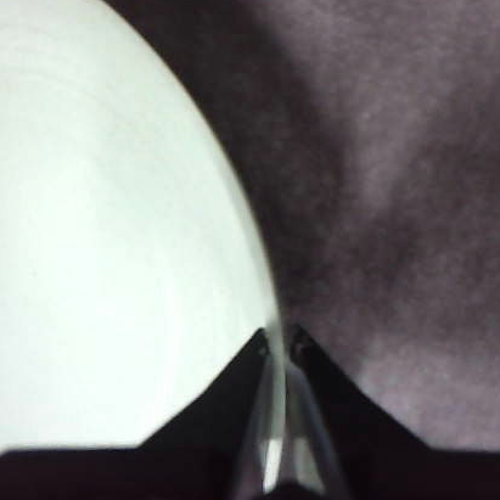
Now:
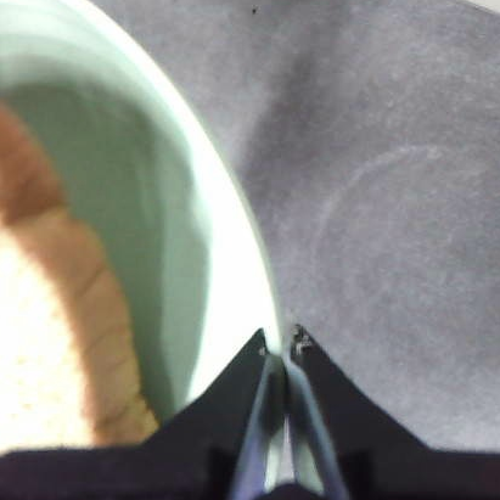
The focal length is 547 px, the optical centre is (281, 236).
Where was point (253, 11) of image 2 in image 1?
out of view
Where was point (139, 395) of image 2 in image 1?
out of view
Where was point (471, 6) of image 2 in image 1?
out of view
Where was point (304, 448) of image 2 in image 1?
on the gripper
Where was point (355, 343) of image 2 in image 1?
out of view
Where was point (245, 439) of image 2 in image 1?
on the gripper
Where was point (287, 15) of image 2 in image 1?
out of view
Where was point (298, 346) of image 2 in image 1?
on the gripper
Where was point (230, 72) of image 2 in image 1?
out of view
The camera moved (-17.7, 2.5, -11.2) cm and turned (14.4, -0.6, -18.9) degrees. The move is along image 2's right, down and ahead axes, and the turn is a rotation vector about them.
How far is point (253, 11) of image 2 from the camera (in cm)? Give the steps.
Match in image 1: out of view, so can't triangulate
Depth ≈ 35.2 cm
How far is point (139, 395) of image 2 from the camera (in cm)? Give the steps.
Match in image 1: out of view, so can't triangulate
Depth ≈ 16.8 cm
